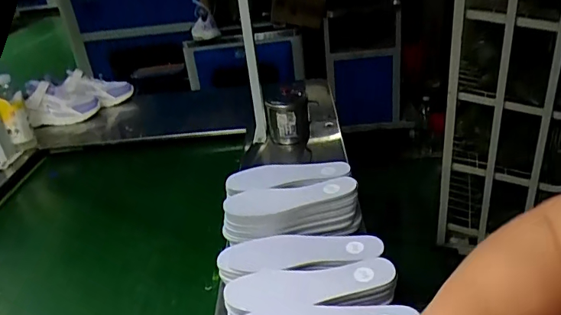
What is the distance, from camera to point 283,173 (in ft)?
2.73

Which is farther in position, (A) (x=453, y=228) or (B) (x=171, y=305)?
(A) (x=453, y=228)

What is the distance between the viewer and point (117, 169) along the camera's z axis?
4.505 feet

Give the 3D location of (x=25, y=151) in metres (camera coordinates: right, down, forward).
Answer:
(-0.672, -0.017, 1.220)

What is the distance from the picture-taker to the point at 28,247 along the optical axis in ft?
3.21

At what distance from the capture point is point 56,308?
729mm

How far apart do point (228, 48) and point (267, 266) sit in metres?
1.90

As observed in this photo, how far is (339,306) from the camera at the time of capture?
1.879 ft

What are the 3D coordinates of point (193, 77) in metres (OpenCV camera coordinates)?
(-0.454, -0.418, 2.424)

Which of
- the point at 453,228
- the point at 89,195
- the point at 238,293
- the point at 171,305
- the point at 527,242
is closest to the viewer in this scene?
the point at 527,242

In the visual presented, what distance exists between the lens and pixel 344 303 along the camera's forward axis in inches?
23.35

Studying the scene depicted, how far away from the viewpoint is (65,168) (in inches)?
51.76

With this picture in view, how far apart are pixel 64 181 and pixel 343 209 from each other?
2.942ft

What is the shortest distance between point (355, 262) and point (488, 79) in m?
1.14

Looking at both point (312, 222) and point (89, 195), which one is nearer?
point (312, 222)

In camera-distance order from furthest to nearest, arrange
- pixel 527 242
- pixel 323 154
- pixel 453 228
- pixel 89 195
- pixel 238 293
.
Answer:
pixel 453 228 > pixel 89 195 > pixel 323 154 > pixel 238 293 > pixel 527 242

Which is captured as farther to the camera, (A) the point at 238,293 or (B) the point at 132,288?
(B) the point at 132,288

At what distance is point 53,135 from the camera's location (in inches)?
51.90

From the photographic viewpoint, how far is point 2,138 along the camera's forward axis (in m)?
1.18

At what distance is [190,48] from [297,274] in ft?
6.53

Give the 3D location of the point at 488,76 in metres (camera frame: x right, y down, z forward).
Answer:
(0.694, -0.271, 1.543)

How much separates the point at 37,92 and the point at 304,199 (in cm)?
94.9
